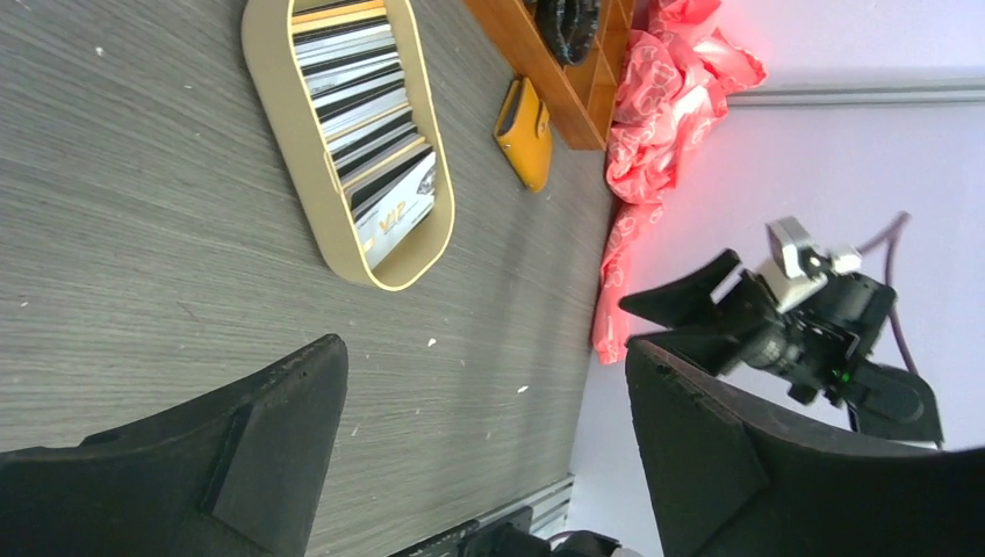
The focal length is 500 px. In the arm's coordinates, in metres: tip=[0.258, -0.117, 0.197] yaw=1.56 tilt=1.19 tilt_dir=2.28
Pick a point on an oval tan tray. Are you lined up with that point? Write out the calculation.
Oval tan tray: at (268, 45)
Where the gripper would land, going straight down: (142, 281)
Error right in the picture: about 0.054 m
Error up in the picture: about 0.109 m
Picture right, in the arm's axes = (cos(yaw), sin(yaw)) = (cos(1.56), sin(1.56)) = (0.011, 1.000)
Picture up, in the arm's axes = (-sin(yaw), cos(yaw)) = (-1.000, 0.011)
Move = error right * picture right + error up * picture up = 0.054 * (0.011, 1.000) + 0.109 * (-1.000, 0.011) = (-0.108, 0.055) m
Goal = tip + move = (0.258, -0.117) + (-0.108, 0.055) = (0.150, -0.062) m
Length of the move = sqrt((-0.108)^2 + 0.055^2) = 0.121 m
Lined up (within 0.02 m)? 0.121 >= 0.02, so no
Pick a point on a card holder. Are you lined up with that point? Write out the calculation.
Card holder: at (522, 132)
Where the gripper would land, going straight down: (142, 281)
Error right in the picture: about 0.351 m
Error up in the picture: about 0.089 m
Picture right, in the arm's axes = (cos(yaw), sin(yaw)) = (cos(1.56), sin(1.56)) = (0.011, 1.000)
Picture up, in the arm's axes = (-sin(yaw), cos(yaw)) = (-1.000, 0.011)
Move = error right * picture right + error up * picture up = 0.351 * (0.011, 1.000) + 0.089 * (-1.000, 0.011) = (-0.085, 0.352) m
Goal = tip + move = (0.258, -0.117) + (-0.085, 0.352) = (0.173, 0.235) m
Length of the move = sqrt((-0.085)^2 + 0.352^2) = 0.362 m
Lined up (within 0.02 m)? 0.362 >= 0.02, so no
